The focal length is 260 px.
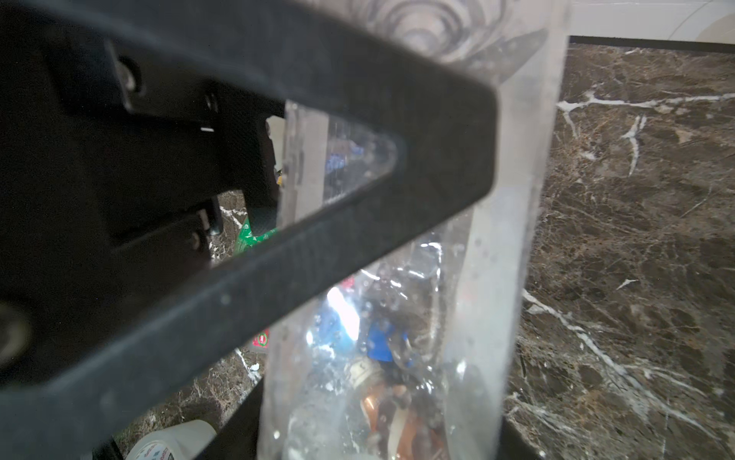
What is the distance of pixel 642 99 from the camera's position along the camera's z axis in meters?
0.279

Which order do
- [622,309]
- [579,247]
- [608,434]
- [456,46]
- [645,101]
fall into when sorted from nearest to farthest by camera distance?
[456,46] < [608,434] < [622,309] < [579,247] < [645,101]

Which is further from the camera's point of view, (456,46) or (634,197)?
(634,197)

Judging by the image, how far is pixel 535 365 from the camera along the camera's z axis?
8.95 inches

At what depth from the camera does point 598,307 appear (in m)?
0.228

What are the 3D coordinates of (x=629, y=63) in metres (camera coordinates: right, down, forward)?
(0.304, -0.178, 0.297)

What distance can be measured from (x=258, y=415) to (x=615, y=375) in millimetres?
279

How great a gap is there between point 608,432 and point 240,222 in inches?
18.19

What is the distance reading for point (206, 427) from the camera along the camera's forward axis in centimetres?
29.8

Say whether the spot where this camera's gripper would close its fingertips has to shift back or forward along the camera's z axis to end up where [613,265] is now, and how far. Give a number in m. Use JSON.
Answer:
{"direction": "forward", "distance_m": 0.141}

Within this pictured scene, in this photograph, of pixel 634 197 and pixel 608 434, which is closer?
pixel 608 434

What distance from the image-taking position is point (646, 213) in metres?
0.241

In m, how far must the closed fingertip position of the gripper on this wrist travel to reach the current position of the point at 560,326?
0.225

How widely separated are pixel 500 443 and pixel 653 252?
0.278 m

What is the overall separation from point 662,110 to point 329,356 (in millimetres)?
408

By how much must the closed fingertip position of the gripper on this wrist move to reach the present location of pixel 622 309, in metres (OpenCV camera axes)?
(0.222, 0.016, 0.128)

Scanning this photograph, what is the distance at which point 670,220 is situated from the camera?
23.4 cm

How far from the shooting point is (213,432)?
2.52 inches

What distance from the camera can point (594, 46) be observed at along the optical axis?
1.046ft

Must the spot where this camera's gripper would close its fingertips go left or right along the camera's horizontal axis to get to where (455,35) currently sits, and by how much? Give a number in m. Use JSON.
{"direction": "right", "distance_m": 0.017}

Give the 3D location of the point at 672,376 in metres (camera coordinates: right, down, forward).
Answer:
(0.237, 0.108, 0.199)

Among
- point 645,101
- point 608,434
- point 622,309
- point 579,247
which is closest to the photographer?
point 608,434

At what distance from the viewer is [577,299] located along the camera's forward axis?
23.5cm

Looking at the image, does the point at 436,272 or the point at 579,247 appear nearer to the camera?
the point at 436,272

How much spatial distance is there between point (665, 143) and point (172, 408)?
622 millimetres

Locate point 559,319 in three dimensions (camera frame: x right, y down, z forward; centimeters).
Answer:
(17.5, 7.8, 23.4)
